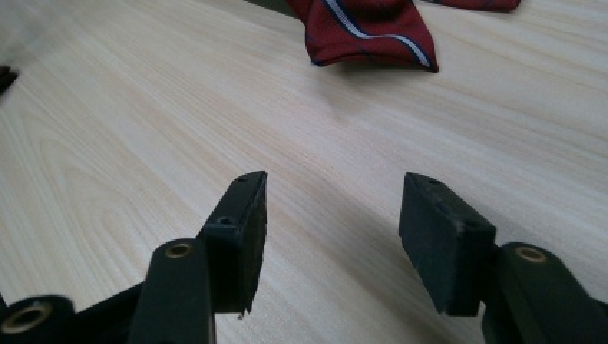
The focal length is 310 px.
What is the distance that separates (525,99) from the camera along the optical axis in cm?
12.9

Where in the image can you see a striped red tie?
[369,27]

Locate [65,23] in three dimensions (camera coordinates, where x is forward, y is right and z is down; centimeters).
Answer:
(26.8, -20.6, -13.0)

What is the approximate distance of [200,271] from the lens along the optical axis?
0.061 metres

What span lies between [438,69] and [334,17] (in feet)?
0.180

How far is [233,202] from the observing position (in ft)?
0.263

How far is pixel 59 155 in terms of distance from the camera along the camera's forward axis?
205 millimetres

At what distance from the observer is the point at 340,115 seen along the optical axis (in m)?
0.152

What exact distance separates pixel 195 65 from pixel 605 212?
212 mm

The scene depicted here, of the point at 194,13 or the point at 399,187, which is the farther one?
the point at 194,13

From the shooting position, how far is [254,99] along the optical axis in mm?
173

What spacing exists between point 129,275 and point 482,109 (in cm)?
18.3

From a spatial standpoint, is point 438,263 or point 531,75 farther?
point 531,75

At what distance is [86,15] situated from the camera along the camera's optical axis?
26.2 cm

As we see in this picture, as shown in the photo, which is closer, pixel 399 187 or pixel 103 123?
pixel 399 187

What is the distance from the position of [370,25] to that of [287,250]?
116 millimetres

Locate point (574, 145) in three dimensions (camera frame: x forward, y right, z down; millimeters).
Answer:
(117, 103, -10)

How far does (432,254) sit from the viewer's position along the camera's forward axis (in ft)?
0.261
